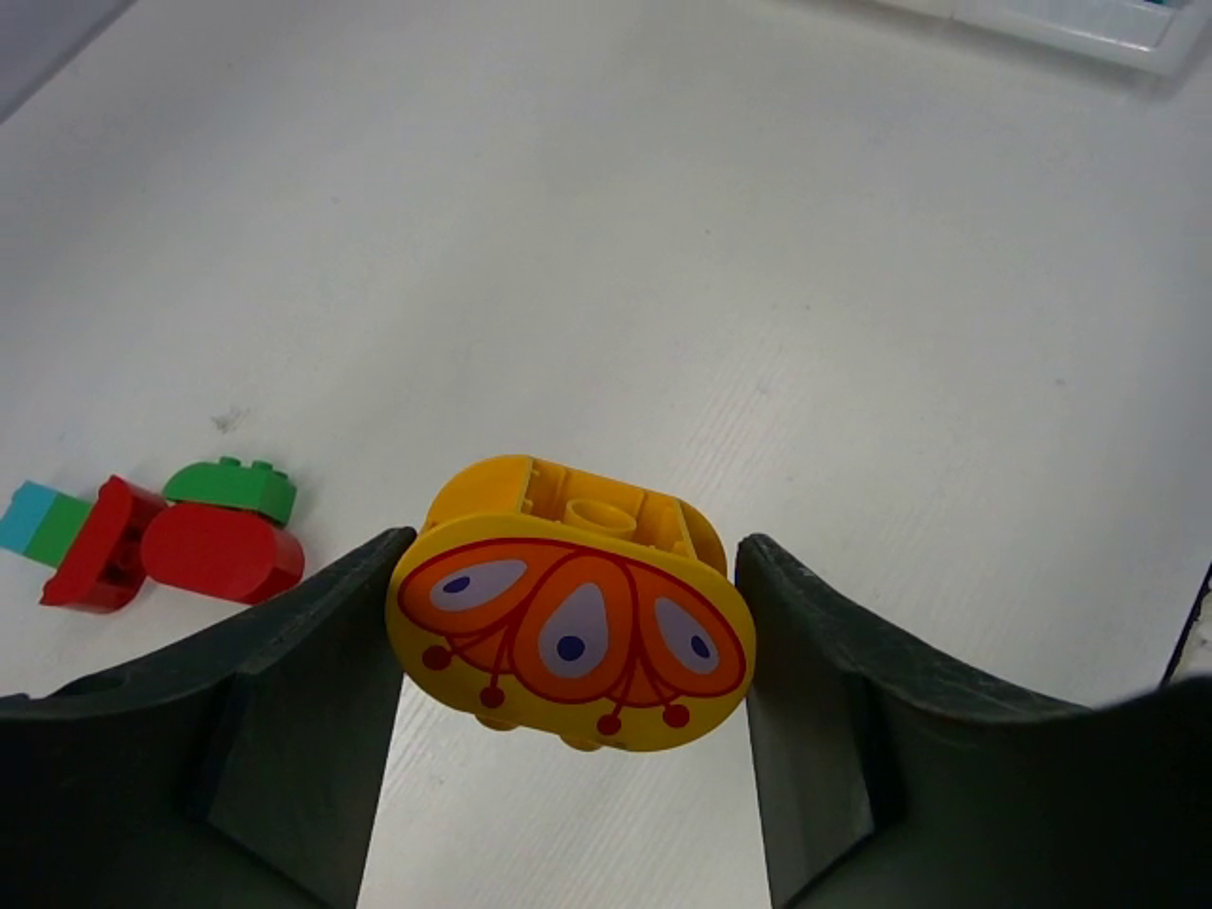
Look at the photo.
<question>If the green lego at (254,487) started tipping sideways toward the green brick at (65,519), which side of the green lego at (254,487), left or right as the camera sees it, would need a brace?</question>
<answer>left</answer>
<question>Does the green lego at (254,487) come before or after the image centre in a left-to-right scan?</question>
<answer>before</answer>
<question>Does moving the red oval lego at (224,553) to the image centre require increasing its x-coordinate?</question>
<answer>yes</answer>
